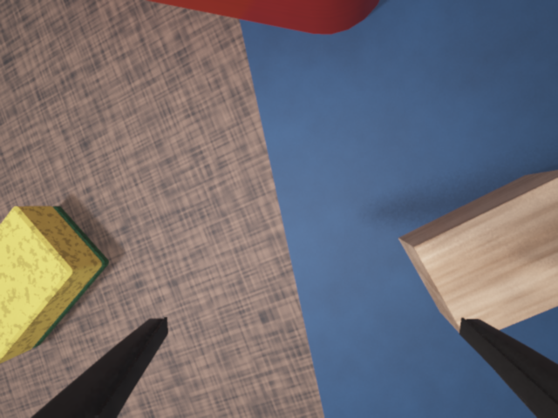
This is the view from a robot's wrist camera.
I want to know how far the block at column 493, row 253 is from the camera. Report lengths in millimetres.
139 millimeters

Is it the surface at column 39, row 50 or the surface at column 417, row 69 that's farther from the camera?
the surface at column 39, row 50

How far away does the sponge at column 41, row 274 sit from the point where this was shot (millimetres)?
198 millimeters

